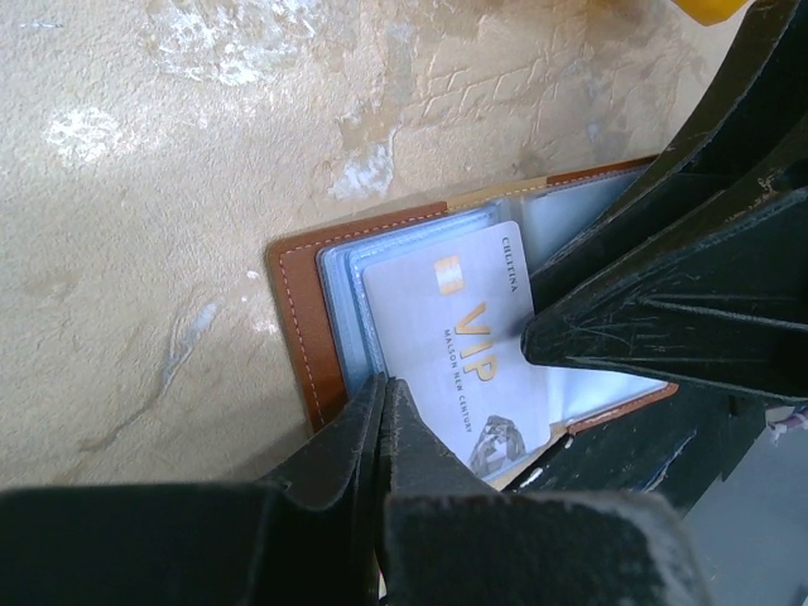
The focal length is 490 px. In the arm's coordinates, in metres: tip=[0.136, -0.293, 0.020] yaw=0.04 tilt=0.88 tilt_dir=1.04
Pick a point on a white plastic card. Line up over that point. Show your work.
White plastic card: at (442, 333)
Going straight down, the gripper lands at: (367, 379)
Offset right in the picture ~ 0.020 m
Offset up in the picture ~ 0.015 m
Picture right, in the arm's axes = (cos(yaw), sin(yaw)) = (cos(0.04), sin(0.04)) = (0.999, 0.040)
Picture up, in the arm's axes = (-sin(yaw), cos(yaw)) = (-0.040, 0.999)
Move = offset right * picture right + offset up * picture up = 0.020 * (0.999, 0.040) + 0.015 * (-0.040, 0.999) = (0.019, 0.016) m
New position = tip + move = (0.136, -0.293) + (0.019, 0.016) = (0.155, -0.277) m
Distance to move = sqrt(0.019**2 + 0.016**2) = 0.025 m
Lined up to begin with (within 0.02 m)? 0.025 >= 0.02, so no
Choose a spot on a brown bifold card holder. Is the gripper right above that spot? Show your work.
Brown bifold card holder: at (297, 331)
Going straight down, the gripper lands at: (367, 379)
Offset right in the picture ~ -0.023 m
Offset up in the picture ~ 0.018 m
Picture right, in the arm's axes = (cos(yaw), sin(yaw)) = (cos(0.04), sin(0.04)) = (0.999, 0.040)
Picture up, in the arm's axes = (-sin(yaw), cos(yaw)) = (-0.040, 0.999)
Move = offset right * picture right + offset up * picture up = -0.023 * (0.999, 0.040) + 0.018 * (-0.040, 0.999) = (-0.024, 0.017) m
New position = tip + move = (0.136, -0.293) + (-0.024, 0.017) = (0.112, -0.276) m
Distance to move = sqrt((-0.024)**2 + 0.017**2) = 0.029 m
Lined up (within 0.02 m)? 0.029 >= 0.02, so no
